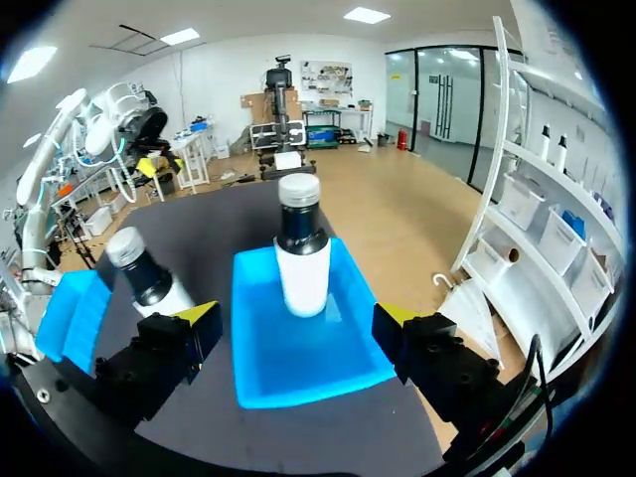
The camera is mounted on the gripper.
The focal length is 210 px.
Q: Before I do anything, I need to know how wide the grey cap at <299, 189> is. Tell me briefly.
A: The grey cap at <299, 189> measures 1.5 inches across.
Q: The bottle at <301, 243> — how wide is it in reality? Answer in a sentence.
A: A gripper closing on the bottle at <301, 243> needs an opening of about 2.4 inches.
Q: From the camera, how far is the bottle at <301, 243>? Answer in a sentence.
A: The image puts the bottle at <301, 243> at a depth of 8.6 inches.
